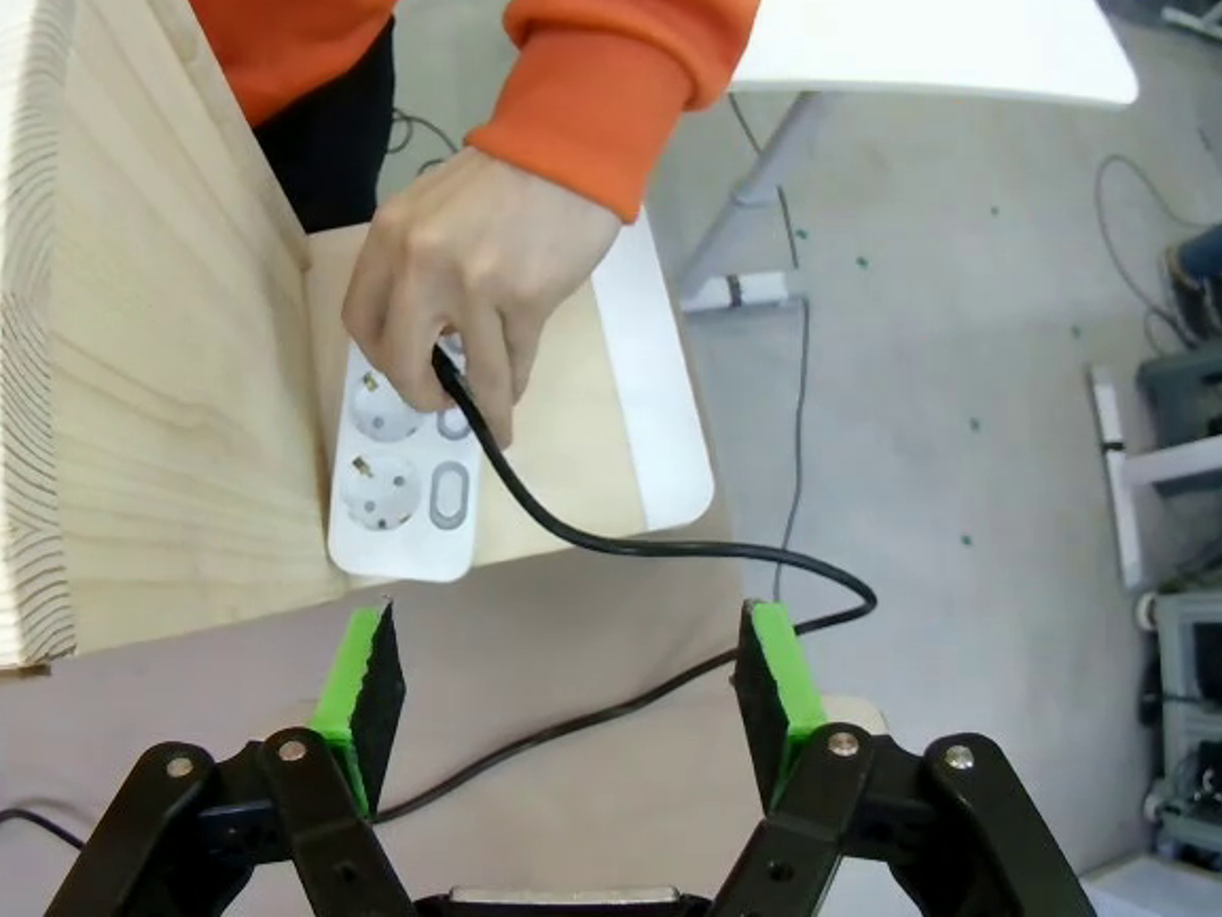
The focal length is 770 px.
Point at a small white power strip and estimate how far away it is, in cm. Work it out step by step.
Location: (407, 466)
Endpoints: (335, 459), (479, 472)
Size in pixels = √((479 − 335)² + (472 − 459)²) = 145 px
Physical size ≈ 6.9 cm
Distance from the camera = focal length × physical size / size in pixels = 770 × 6.9 / 145 = 36.6 cm
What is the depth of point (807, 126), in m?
0.80
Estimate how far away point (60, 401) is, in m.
0.12
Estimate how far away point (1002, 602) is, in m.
1.38
